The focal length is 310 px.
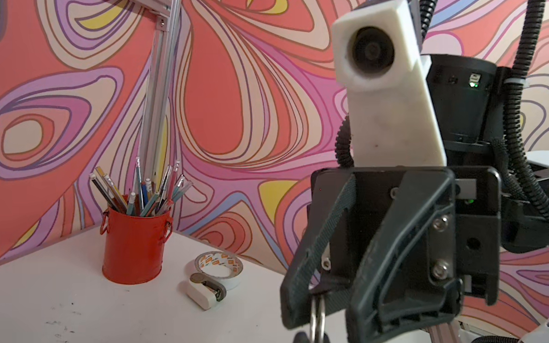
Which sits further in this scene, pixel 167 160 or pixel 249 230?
pixel 167 160

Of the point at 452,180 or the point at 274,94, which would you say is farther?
the point at 274,94

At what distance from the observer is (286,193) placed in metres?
0.712

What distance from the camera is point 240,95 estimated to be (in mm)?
715

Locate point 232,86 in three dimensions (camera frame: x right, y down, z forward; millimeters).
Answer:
(-91, -179, 719)

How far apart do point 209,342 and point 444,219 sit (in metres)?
0.426

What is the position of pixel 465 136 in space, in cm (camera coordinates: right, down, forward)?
(13.2, -2.2, 19.9)

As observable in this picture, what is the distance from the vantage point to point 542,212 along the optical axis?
0.196 meters

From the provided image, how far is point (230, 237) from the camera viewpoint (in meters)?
0.782

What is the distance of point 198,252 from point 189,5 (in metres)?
0.513

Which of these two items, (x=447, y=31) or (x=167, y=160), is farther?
(x=167, y=160)

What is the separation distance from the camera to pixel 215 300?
0.523 metres

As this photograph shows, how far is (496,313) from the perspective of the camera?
60.5 cm

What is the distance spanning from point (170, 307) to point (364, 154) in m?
0.452

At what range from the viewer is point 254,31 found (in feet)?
2.234

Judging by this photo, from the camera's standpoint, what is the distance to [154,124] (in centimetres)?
78.4

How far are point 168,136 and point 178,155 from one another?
48 millimetres
